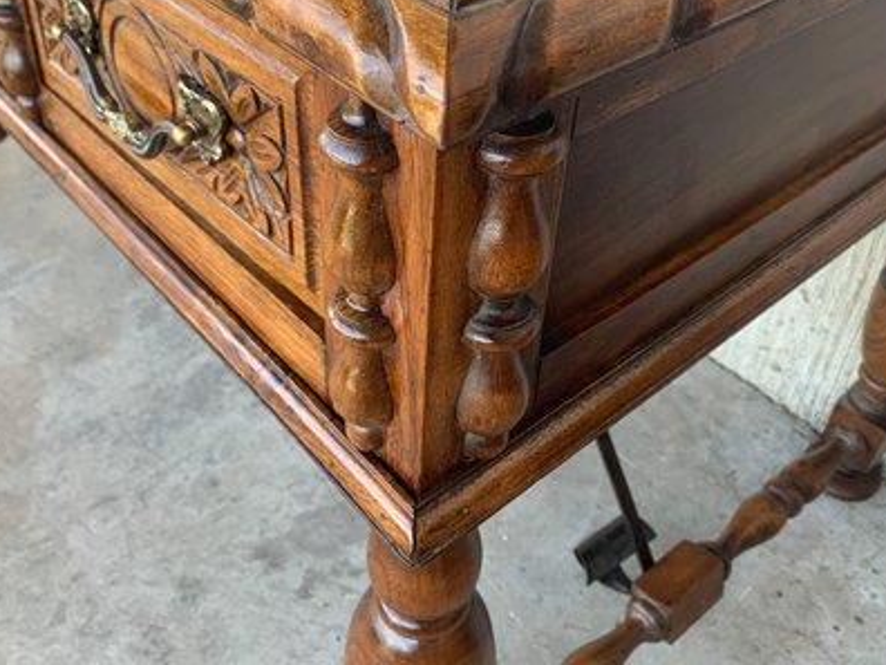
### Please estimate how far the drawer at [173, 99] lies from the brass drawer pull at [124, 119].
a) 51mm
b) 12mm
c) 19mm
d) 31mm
d)

